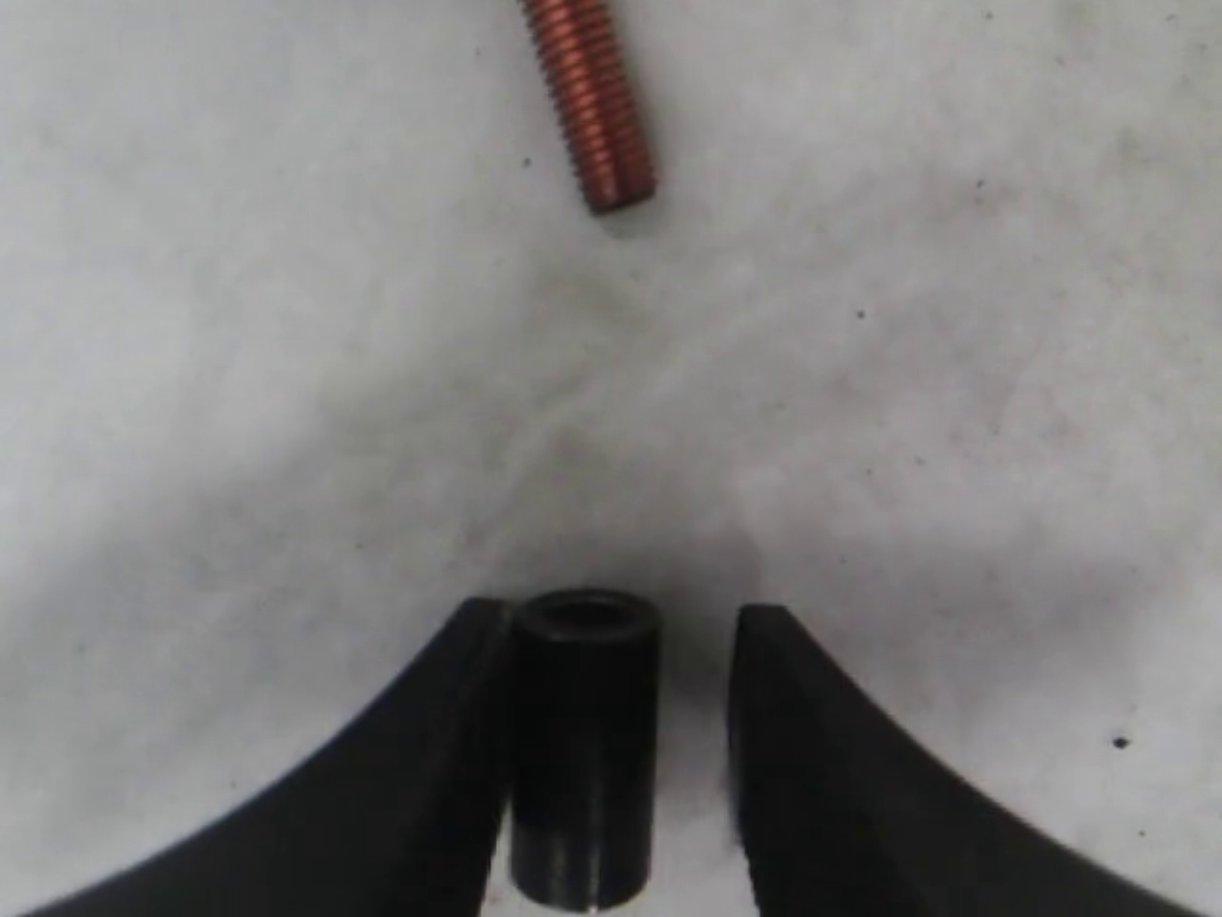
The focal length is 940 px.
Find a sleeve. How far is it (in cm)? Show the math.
Position in the image: (583, 746)
Endpoints: (510, 750), (655, 750)
Size in pixels = 655 - 510 = 145 px
True size ≈ 1.6 cm
Depth = focal length * true size / size in pixels = 940 * 1.6 / 145 = 10.4 cm
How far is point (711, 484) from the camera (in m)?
0.12
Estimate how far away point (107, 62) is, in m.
0.10
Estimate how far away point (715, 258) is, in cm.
11.3
